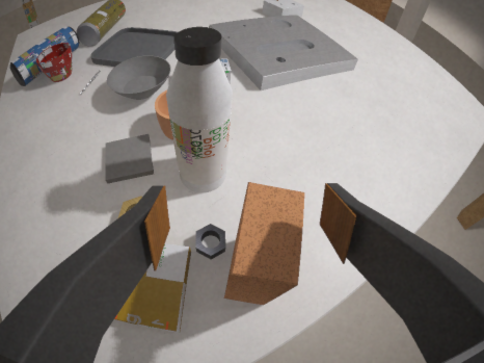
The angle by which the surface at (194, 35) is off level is 0°.
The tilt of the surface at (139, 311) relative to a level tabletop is 0°.
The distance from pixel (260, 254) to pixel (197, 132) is 10.0 cm.
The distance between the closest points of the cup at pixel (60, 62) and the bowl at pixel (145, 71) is 9.9 cm.
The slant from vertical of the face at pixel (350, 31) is 90°.
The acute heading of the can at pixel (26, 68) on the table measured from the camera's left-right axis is 59°.
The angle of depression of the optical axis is 58°.
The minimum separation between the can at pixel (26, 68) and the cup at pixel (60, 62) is 0.9 cm.
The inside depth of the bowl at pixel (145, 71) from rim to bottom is 2.4 cm.
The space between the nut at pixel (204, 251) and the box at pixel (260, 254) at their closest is 0.7 cm.
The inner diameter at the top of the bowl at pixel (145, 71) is 8.6 cm.
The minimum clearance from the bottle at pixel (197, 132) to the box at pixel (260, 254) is 5.6 cm.
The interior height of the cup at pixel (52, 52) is 4.0 cm.
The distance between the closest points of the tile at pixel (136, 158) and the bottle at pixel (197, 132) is 2.7 cm.
